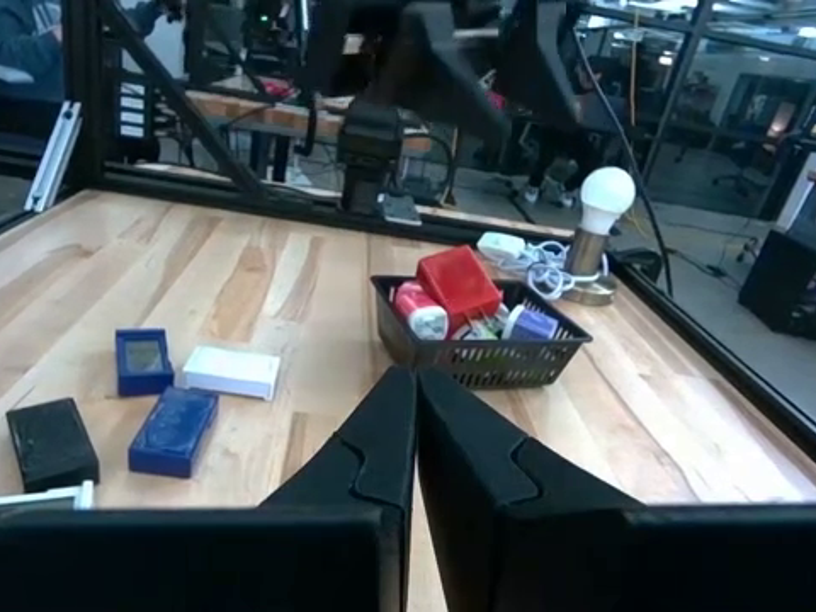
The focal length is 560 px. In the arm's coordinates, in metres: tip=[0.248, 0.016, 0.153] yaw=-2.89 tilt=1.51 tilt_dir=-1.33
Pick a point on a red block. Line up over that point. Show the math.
Red block: at (453, 277)
Where the gripper would land: below the image
Gap right in the image ≈ 0.062 m
Gap up in the image ≈ 0.307 m
Image right, in the arm's axes = (cos(yaw), sin(yaw)) = (cos(-2.89), sin(-2.89)) = (-0.969, -0.249)
Image up, in the arm's axes = (-sin(yaw), cos(yaw)) = (0.249, -0.969)
Move = gap right * image right + gap up * image up = 0.062 * (-0.969, -0.249) + 0.307 * (0.249, -0.969) = (0.016, -0.313) m
Goal = tip + move = (0.248, 0.016) + (0.016, -0.313) = (0.264, -0.297) m
Length of the move = sqrt(0.016^2 + (-0.313)^2) = 0.313 m
Lined up already (within 0.02 m)? 0.313 >= 0.02, so no
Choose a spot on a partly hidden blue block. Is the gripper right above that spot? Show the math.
Partly hidden blue block: at (169, 439)
Where the gripper would land: below the image
Gap right in the image ≈ -0.106 m
Gap up in the image ≈ 0.159 m
Image right, in the arm's axes = (cos(yaw), sin(yaw)) = (cos(-2.89), sin(-2.89)) = (-0.969, -0.249)
Image up, in the arm's axes = (-sin(yaw), cos(yaw)) = (0.249, -0.969)
Move = gap right * image right + gap up * image up = -0.106 * (-0.969, -0.249) + 0.159 * (0.249, -0.969) = (0.142, -0.128) m
Goal = tip + move = (0.248, 0.016) + (0.142, -0.128) = (0.390, -0.112) m
Length of the move = sqrt(0.142^2 + (-0.128)^2) = 0.191 m
Lined up (within 0.02 m)? 0.191 >= 0.02, so no
